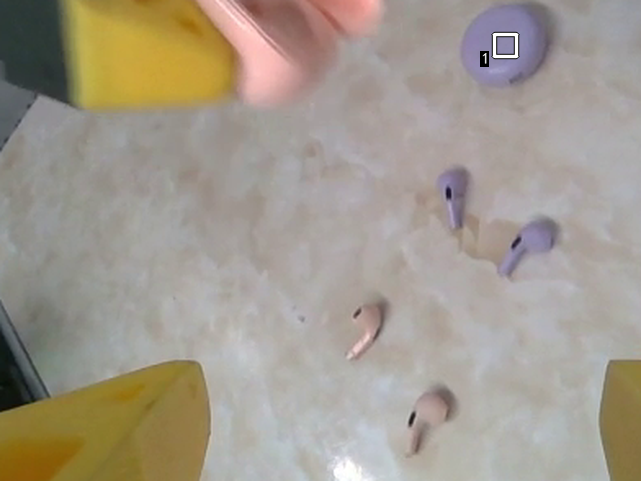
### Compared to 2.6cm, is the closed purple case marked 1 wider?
Yes.

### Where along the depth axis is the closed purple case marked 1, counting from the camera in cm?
About 36.0cm.

